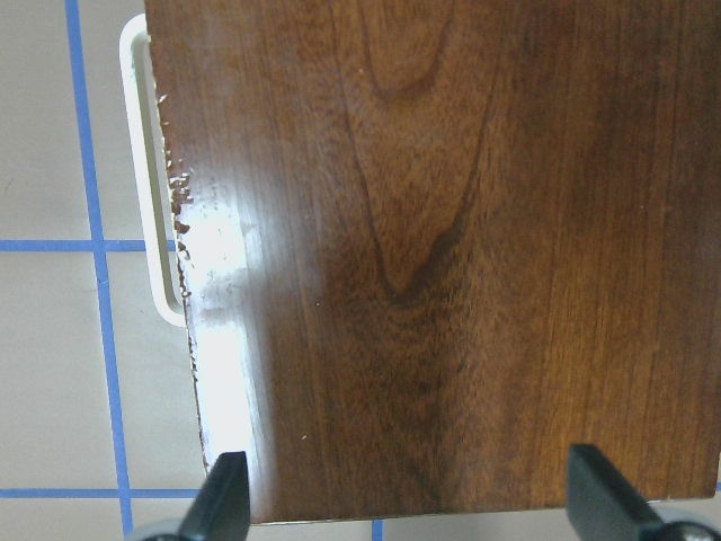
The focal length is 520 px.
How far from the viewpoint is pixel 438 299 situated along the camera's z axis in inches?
9.63

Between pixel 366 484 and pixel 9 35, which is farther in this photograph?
pixel 9 35

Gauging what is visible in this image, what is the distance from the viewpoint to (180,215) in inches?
9.16

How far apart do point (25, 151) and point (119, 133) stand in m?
0.081

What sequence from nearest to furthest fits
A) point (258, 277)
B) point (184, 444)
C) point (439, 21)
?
point (439, 21) → point (258, 277) → point (184, 444)

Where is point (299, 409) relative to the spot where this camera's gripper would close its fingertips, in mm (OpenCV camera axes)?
(-44, 9, 95)

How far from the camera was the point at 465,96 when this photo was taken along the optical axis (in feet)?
0.739

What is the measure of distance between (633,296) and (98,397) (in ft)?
1.464

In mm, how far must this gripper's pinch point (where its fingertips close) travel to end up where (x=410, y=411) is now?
98

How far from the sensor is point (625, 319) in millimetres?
251

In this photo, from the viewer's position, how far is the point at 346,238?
237 mm

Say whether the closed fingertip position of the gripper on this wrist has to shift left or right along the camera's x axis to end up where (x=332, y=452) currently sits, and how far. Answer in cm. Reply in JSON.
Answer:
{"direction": "left", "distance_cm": 2.8}

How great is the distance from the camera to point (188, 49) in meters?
0.218

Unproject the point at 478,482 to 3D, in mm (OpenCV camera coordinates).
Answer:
(58, 107, 266)

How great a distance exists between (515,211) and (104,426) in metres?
0.429

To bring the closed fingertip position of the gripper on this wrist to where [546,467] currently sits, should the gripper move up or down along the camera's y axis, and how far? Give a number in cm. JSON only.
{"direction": "down", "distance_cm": 4.2}

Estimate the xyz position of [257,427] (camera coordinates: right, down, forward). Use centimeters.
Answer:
(-5.2, 7.6, 25.6)

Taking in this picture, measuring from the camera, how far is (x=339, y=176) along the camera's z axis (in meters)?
0.231

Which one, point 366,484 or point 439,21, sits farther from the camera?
point 366,484

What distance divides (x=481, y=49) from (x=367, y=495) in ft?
0.715

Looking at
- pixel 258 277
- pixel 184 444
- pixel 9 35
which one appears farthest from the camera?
pixel 184 444

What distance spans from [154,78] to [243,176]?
0.177 feet

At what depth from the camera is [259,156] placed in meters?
0.228

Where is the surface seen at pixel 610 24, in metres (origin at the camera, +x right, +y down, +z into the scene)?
(0.104, -0.105, 0.220)

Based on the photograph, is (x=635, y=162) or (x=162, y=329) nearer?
(x=635, y=162)

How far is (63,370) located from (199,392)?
292 millimetres

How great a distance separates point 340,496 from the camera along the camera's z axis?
266 millimetres
